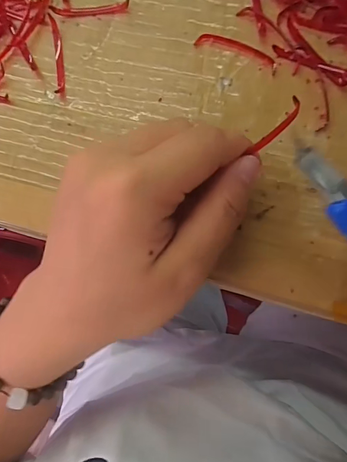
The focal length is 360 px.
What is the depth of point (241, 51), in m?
0.188
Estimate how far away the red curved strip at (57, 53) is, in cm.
20.4
